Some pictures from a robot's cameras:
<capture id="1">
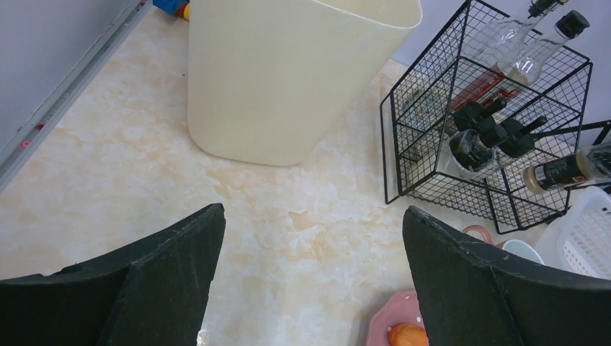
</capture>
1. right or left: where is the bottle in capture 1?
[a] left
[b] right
b
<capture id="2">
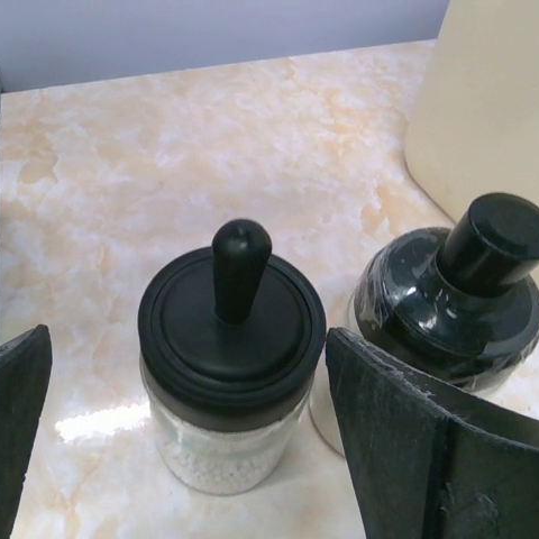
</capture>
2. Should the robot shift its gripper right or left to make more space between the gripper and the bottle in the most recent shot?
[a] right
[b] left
b
